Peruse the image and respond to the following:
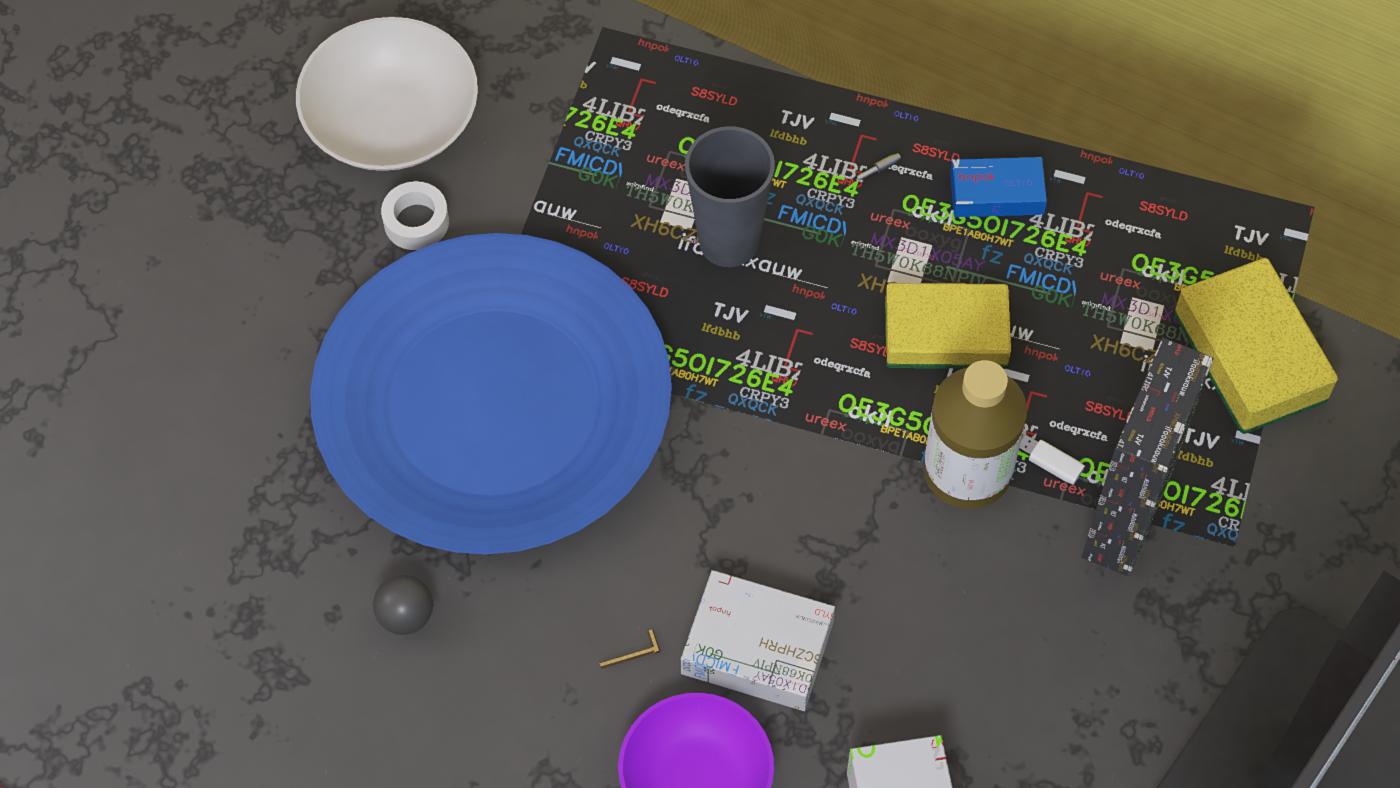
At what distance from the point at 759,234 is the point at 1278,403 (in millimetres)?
407

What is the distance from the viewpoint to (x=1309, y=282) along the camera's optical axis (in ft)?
8.622

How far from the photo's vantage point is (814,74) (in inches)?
109.03

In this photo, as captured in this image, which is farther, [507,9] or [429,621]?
[507,9]

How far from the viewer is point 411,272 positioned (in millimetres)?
1987

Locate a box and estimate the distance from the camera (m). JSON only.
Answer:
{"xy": [998, 187], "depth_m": 2.018}

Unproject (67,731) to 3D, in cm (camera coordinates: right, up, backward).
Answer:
(-44.6, -23.8, -184.2)

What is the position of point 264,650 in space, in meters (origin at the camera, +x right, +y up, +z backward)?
(-0.312, -0.183, -1.869)

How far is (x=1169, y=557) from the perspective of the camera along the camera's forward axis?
1.899 metres

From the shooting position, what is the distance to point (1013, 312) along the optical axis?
1992 millimetres

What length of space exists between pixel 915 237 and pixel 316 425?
1.581 feet

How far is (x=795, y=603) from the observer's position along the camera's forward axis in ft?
6.071

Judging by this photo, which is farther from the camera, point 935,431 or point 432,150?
point 432,150

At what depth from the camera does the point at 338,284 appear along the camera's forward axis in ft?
6.583

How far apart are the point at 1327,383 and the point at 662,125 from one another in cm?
55.3

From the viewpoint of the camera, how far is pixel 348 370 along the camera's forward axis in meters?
1.954

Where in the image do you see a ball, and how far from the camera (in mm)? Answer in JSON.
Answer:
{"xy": [402, 604], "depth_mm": 1841}

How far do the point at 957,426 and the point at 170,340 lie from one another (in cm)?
60.7

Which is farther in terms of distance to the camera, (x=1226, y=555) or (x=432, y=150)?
(x=432, y=150)
